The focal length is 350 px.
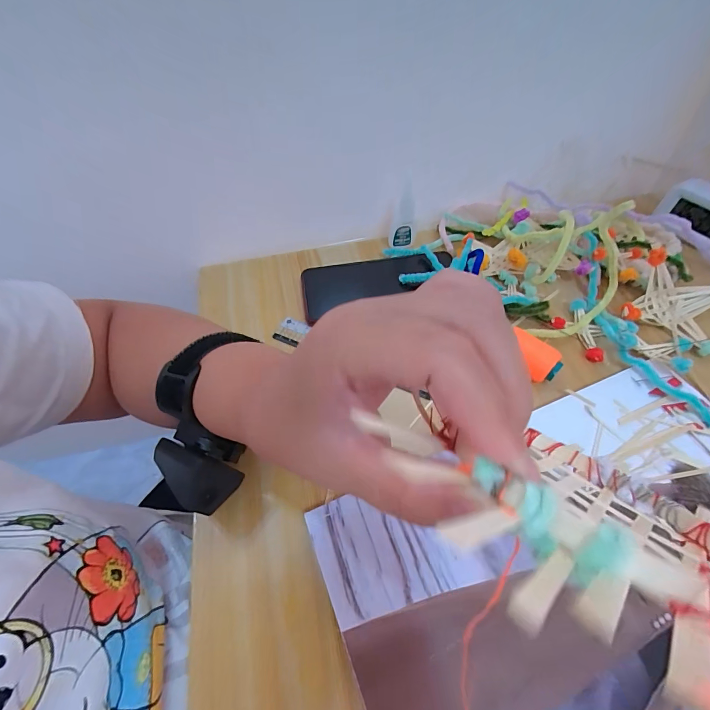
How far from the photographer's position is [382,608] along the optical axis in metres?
0.209

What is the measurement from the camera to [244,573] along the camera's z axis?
0.753 feet

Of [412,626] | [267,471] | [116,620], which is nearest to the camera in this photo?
[116,620]

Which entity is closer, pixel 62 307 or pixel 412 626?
pixel 412 626

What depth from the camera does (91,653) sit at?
0.156 metres

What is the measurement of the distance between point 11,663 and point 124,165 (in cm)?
36.1

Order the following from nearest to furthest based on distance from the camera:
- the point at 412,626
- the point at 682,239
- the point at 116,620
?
the point at 116,620 → the point at 412,626 → the point at 682,239

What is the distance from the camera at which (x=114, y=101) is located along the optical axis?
0.260 meters

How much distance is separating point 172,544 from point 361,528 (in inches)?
5.74

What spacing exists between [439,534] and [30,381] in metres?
0.271

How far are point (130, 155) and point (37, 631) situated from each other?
0.340 metres

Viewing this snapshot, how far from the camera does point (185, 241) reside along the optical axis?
0.414 metres

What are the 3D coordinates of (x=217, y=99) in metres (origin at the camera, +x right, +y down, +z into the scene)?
(-0.076, -0.141, 0.194)

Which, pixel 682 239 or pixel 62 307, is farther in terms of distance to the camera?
pixel 682 239

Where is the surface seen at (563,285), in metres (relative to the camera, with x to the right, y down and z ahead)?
(0.220, -0.073, 0.370)

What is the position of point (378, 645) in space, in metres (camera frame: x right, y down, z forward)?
(0.013, 0.165, 0.200)

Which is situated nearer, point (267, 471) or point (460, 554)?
point (460, 554)

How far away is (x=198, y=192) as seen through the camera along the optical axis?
13.14 inches

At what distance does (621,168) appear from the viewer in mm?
453

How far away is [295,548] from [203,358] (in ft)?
0.447

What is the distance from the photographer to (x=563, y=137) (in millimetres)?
400

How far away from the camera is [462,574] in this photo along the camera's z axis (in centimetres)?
21.9

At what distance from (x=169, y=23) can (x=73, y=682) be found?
0.279 metres
